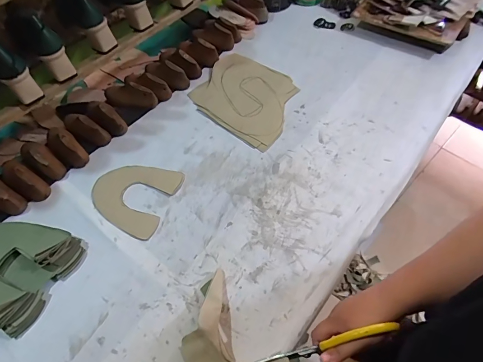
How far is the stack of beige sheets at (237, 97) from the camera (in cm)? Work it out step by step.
Edges: (197, 86), (276, 140)
True size ~ 23.1 cm
Size in the image = sqrt((276 - 197)**2 + (140 - 86)**2) = 96 px
Focal length ~ 330 px
Distance from the camera = focal length * true size / size in the image = 330 * 23.1 / 96 = 79.4 cm
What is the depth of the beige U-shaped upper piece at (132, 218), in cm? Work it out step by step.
Edges: (172, 170), (134, 238)
True size ~ 15.6 cm
Size in the image = sqrt((172 - 134)**2 + (238 - 170)**2) = 78 px
Distance from the camera = focal length * true size / size in the image = 330 * 15.6 / 78 = 66.0 cm
